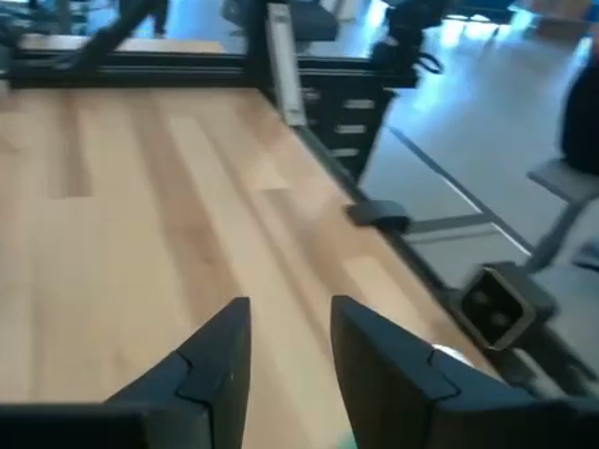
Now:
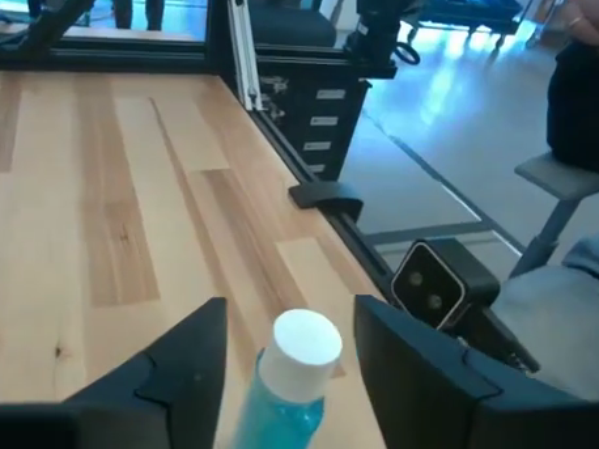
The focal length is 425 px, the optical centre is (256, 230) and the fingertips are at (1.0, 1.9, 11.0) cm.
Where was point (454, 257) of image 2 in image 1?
[519, 280]
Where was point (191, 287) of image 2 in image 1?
[279, 308]
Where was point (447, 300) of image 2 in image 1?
[510, 317]
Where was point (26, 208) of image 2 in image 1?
[116, 233]
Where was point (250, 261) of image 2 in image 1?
[323, 280]
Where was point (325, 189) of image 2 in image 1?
[379, 207]
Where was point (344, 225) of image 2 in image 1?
[399, 242]
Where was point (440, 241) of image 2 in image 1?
[502, 265]
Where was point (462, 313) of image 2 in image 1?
[522, 329]
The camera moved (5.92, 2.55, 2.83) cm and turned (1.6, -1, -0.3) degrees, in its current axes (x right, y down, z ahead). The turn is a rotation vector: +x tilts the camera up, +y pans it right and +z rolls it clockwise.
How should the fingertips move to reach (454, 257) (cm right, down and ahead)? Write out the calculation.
In image 1: (519, 280)
Lens distortion: small
With the camera's turn undone = (519, 280) rotated by (-1.6, 1, 0.3) degrees = (530, 294)
Parallax in x = 530 - 454 = 76 px
Pixels from centre = 530 - 256 = 274 px
Depth = (focal length × move right - pixels from centre × move ahead) / parallax = (425 × 5.92 - 274 × 2.83) / 76 = (2516 - 775.42) / 76 = 1740.58 / 76 = 22.9 cm
Right of the camera = (x - centre x) × depth / focal length = (454 - 256) × 22.9 / 425 = 10.7 cm
Down from the camera = (y - centre y) × depth / focal length = (257 - 230) × 22.9 / 425 = 1.5 cm
Offset = (right, down, depth) - fingertips = (10.7, 1.5, 22.9) - (1.0, 1.9, 11.0) = (9.7, -0.4, 11.9) cm
Between the fingers? no
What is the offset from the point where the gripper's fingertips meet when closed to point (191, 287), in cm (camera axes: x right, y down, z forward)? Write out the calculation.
In image 1: (279, 308)
Lens distortion: small
With the camera's turn undone = (279, 308) rotated by (-1.6, 1, 0.3) degrees = (286, 321)
Parallax in x = 286 - 191 = 95 px
Pixels from centre = 286 - 256 = 30 px
Depth = (focal length × move right - pixels from centre × move ahead) / parallax = (425 × 5.92 - 30 × 2.83) / 95 = (2516 - 84.9) / 95 = 2431.1 / 95 = 25.6 cm
Right of the camera = (x - centre x) × depth / focal length = (191 - 256) × 25.6 / 425 = -3.9 cm
Down from the camera = (y - centre y) × depth / focal length = (287 - 230) × 25.6 / 425 = 3.4 cm
Offset = (right, down, depth) - fingertips = (-3.9, 3.4, 25.6) - (1.0, 1.9, 11.0) = (-4.9, 1.5, 14.6) cm
Between the fingers? no
